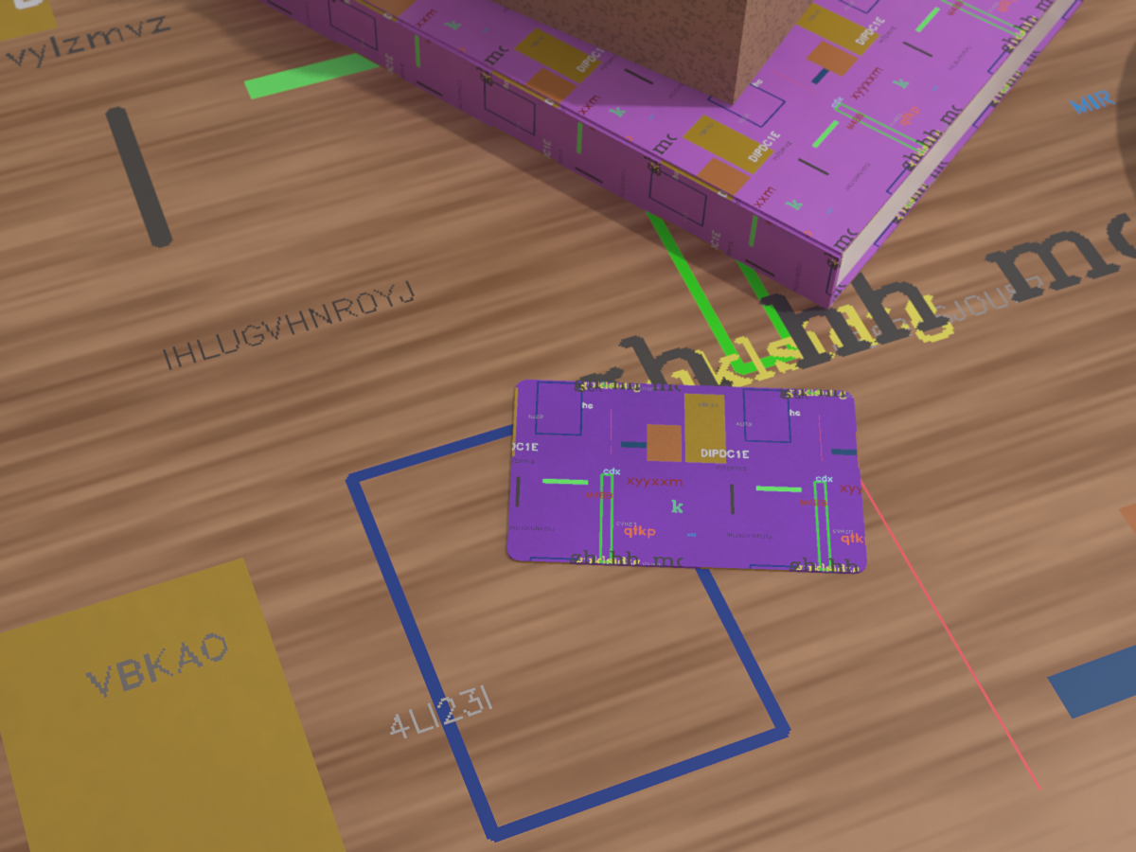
The actual distance between the spot at x=720, y=33 and the card at x=685, y=477 is close to 11.9 cm.
Looking through the camera, the card at x=685, y=477 is about 46.7 cm away.
The camera sees the spot at x=783, y=390 at a depth of 48.4 cm.
Relative to the camera, the spot at x=1024, y=508 sits at a depth of 46.6 cm.
The depth of the spot at x=425, y=773 is 42.0 cm.
The range from the camera to the spot at x=681, y=427 is 47.6 cm.
